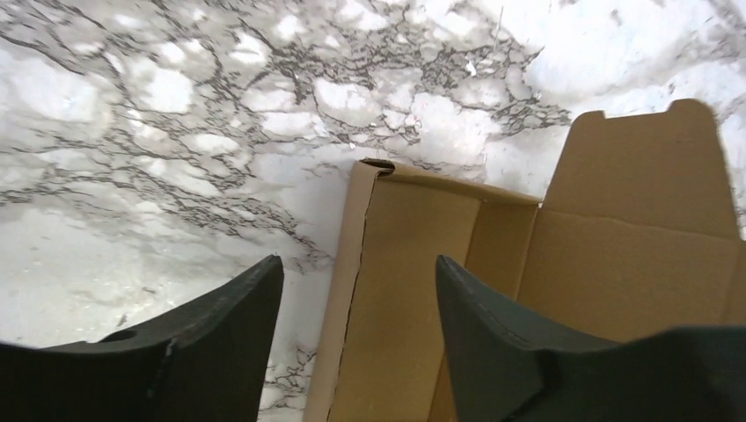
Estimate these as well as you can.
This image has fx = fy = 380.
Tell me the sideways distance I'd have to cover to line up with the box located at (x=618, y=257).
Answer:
10.9 cm right
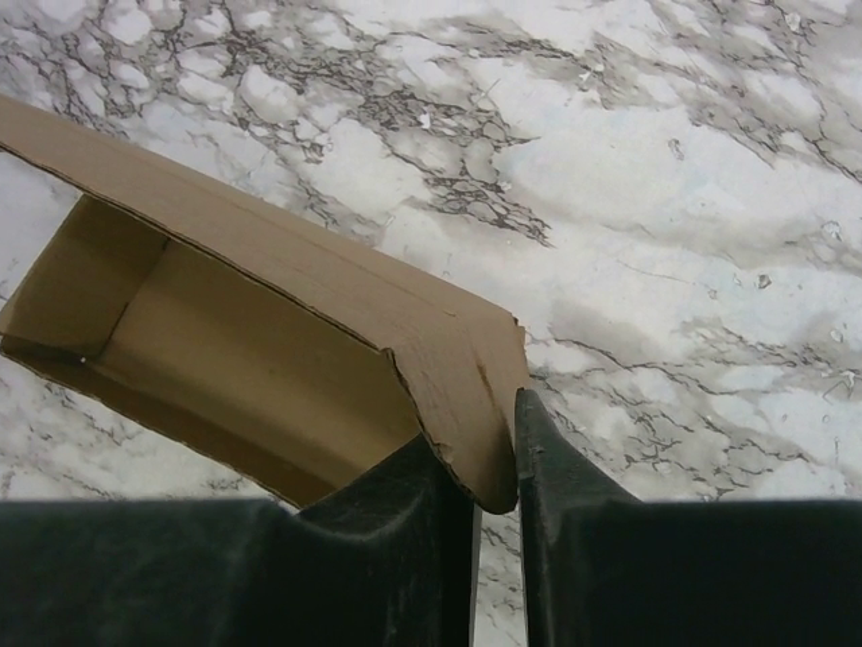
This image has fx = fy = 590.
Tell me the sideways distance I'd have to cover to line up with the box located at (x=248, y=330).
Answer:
11.7 cm left
